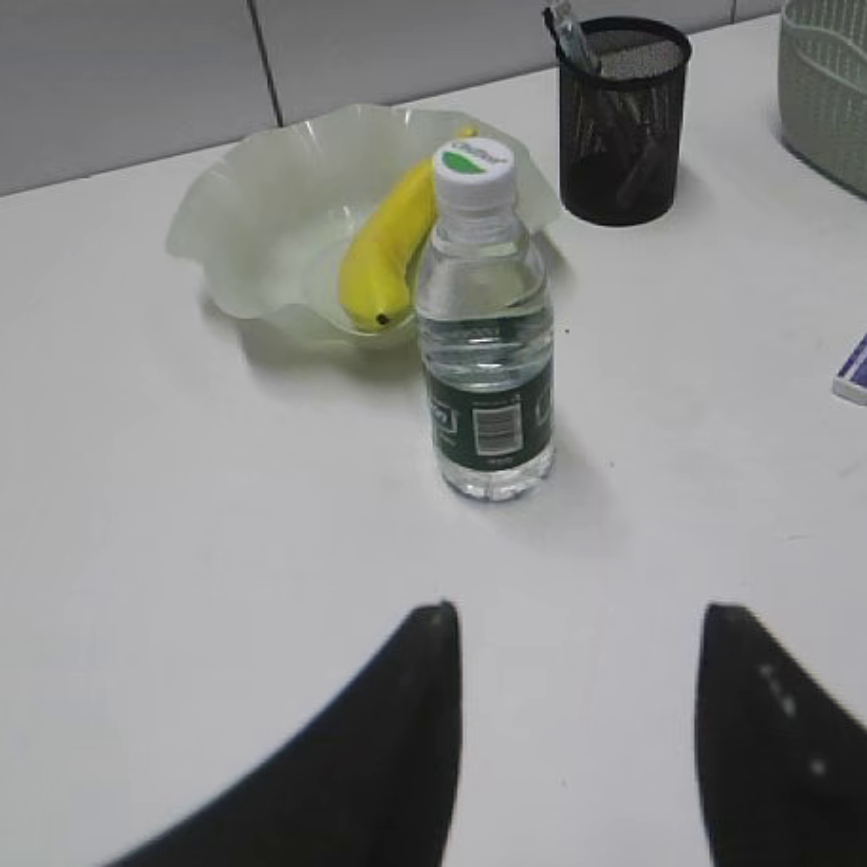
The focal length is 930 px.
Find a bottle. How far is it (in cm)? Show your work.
Location: (490, 361)
Opposite edges: (418, 326), (552, 313)
Size in the image = √((552 − 418)² + (326 − 313)²) = 135 px
Actual size ≈ 5.4 cm
Depth = focal length × actual size ÷ size in the image = 930 × 5.4 ÷ 135 = 37.2 cm
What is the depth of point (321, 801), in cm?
7.5
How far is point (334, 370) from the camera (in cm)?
51.0
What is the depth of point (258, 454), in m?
0.47
